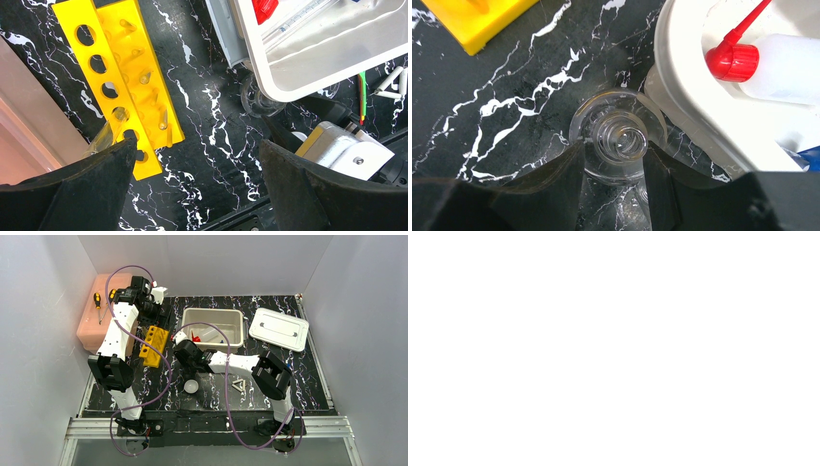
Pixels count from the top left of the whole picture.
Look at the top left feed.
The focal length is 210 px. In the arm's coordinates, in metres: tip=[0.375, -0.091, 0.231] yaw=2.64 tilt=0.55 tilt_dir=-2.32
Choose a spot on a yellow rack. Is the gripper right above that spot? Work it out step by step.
Yellow rack: pixel (144, 53)
Spot straight below the gripper: (179, 85)
Offset right in the image: about -0.052 m
Offset up in the image: about 0.053 m
Image right, in the arm's axes = (cos(yaw), sin(yaw)) = (cos(2.64), sin(2.64)) = (-0.877, 0.481)
Image up, in the arm's axes = (-sin(yaw), cos(yaw)) = (-0.481, -0.877)
Move = offset right * image right + offset up * image up = -0.052 * (-0.877, 0.481) + 0.053 * (-0.481, -0.877) = (0.020, -0.071) m
Goal = tip + move = (0.375, -0.091) + (0.020, -0.071) = (0.395, -0.162) m
Distance to move = sqrt(0.020^2 + (-0.071)^2) = 0.074 m
Lined up (within 0.02 m)? 0.074 >= 0.02, so no
